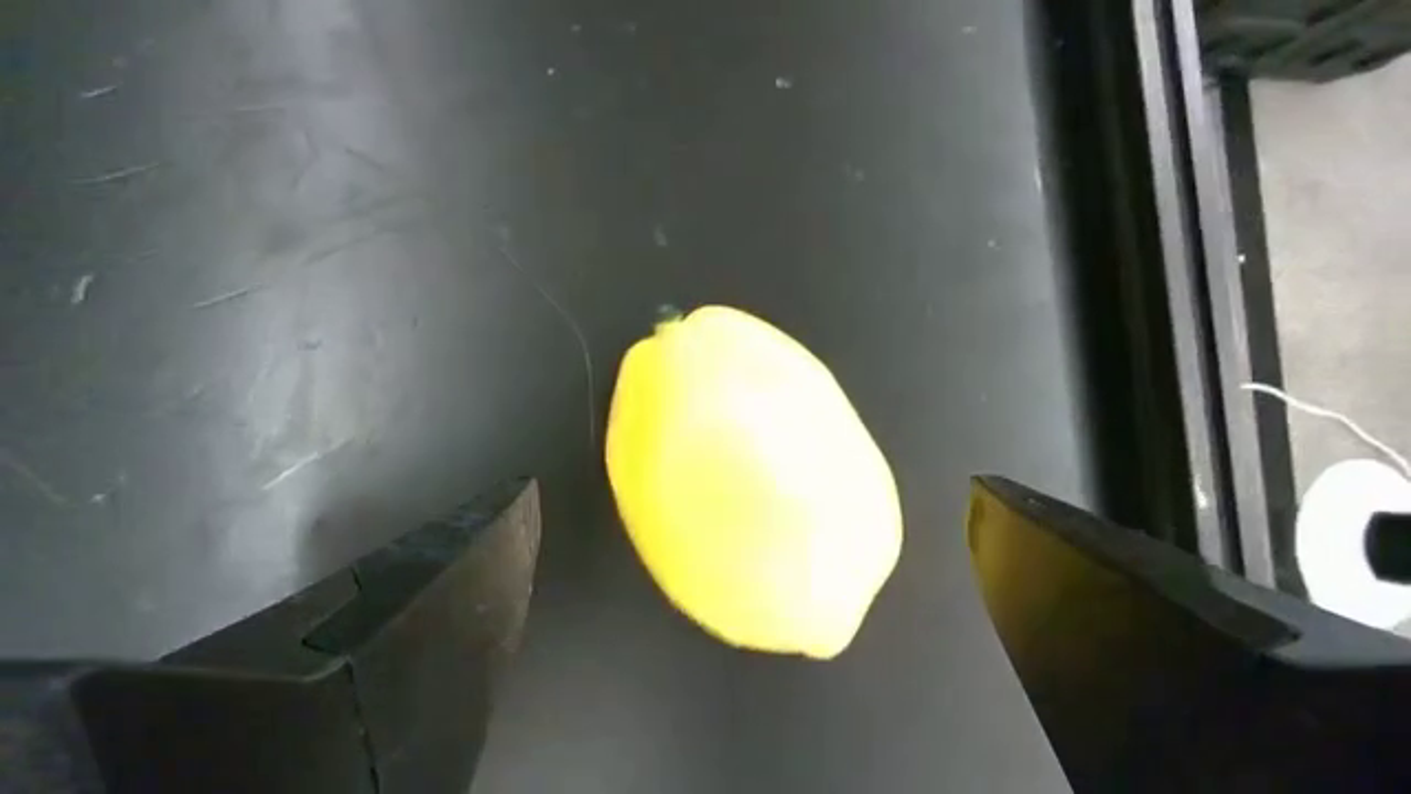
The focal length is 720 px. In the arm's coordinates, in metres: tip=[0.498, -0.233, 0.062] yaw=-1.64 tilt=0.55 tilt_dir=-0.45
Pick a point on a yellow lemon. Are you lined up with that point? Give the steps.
Yellow lemon: pixel (750, 512)
Going straight down, the gripper lands at: (743, 516)
Offset right in the image ≈ 0.001 m
Offset up in the image ≈ 0.001 m
Image right, in the arm's axes = (cos(yaw), sin(yaw)) = (cos(-1.64), sin(-1.64)) = (-0.069, -0.998)
Image up, in the arm's axes = (-sin(yaw), cos(yaw)) = (0.998, -0.069)
Move = offset right × image right + offset up × image up = 0.001 × (-0.069, -0.998) + 0.001 × (0.998, -0.069) = (0.001, -0.001) m
Target = tip + move = (0.498, -0.233) + (0.001, -0.001) = (0.499, -0.234) m
Distance to move = √(0.001² + (-0.001)²) = 0.001 m
Lined up (within 0.02 m)? 0.001 < 0.02, so yes
